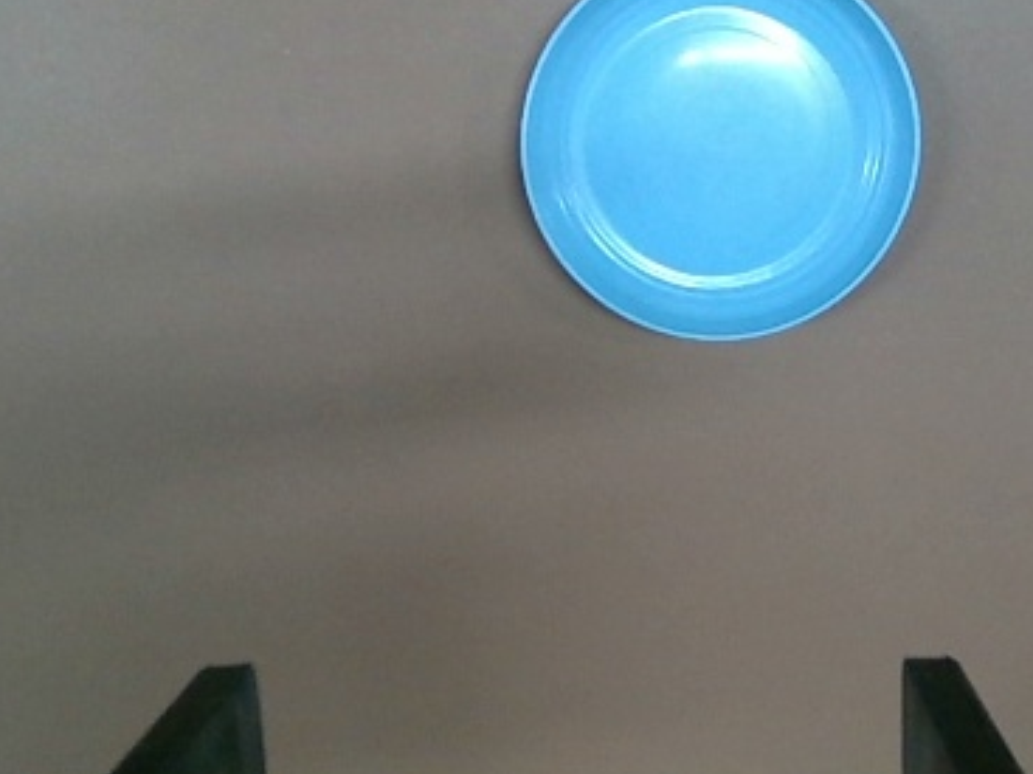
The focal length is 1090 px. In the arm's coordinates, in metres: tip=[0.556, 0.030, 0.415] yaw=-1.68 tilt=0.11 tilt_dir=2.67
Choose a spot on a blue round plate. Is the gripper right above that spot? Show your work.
Blue round plate: pixel (721, 142)
Going straight down, the gripper lands at: (657, 225)
Gap right in the image ≈ 0.034 m
Gap up in the image ≈ 0.042 m
Image right, in the arm's axes = (cos(yaw), sin(yaw)) = (cos(-1.68), sin(-1.68)) = (-0.109, -0.994)
Image up, in the arm's axes = (-sin(yaw), cos(yaw)) = (0.994, -0.109)
Move = gap right × image right + gap up × image up = 0.034 × (-0.109, -0.994) + 0.042 × (0.994, -0.109) = (0.038, -0.038) m
Target = tip + move = (0.556, 0.030) + (0.038, -0.038) = (0.594, -0.008) m
Distance to move = √(0.038² + (-0.038)²) = 0.054 m
Lined up (within 0.02 m)? 0.054 ≥ 0.02, so no
